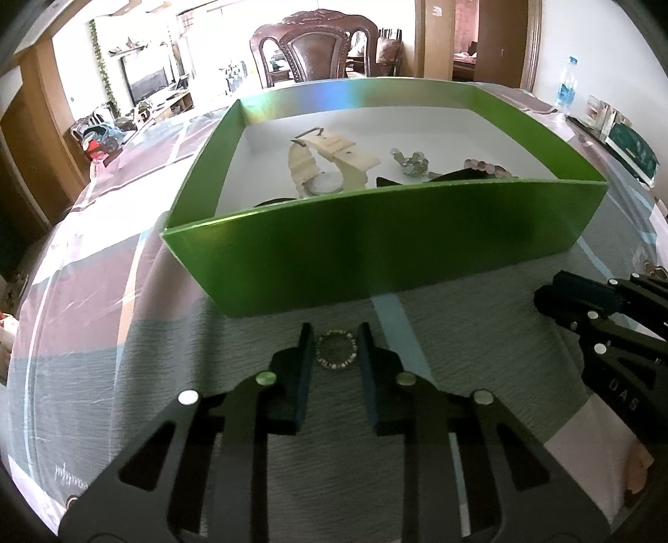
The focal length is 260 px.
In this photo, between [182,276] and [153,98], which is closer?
[182,276]

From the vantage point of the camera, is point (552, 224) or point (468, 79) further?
point (468, 79)

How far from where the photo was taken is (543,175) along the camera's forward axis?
0.17 metres

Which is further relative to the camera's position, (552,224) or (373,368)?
(552,224)

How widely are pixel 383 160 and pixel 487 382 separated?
0.677ft

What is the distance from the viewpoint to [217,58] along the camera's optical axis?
3.45m

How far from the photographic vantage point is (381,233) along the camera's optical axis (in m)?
0.10

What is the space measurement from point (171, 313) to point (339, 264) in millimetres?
118

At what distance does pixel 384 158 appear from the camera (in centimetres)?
23.3

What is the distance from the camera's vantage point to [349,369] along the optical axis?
0.398 feet

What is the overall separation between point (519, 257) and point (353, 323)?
12.0cm

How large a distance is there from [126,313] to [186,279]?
0.06 m

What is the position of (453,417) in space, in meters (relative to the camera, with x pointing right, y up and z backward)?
(0.036, -0.046, -0.062)

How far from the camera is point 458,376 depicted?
0.368 ft

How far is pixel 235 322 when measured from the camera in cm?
14.0

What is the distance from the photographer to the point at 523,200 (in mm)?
98

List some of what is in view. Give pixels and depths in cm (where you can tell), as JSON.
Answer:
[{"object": "green box", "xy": [375, 247], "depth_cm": 10.9}, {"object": "cream-strapped watch", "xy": [326, 163]}, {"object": "small beaded bracelet", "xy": [336, 350]}, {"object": "water bottle", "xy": [568, 90]}, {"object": "wooden chair", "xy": [317, 50], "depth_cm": 66.0}, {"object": "purple bead bracelet", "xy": [486, 166]}]

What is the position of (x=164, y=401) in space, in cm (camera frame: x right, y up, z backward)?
(-9.7, -7.7, -10.7)
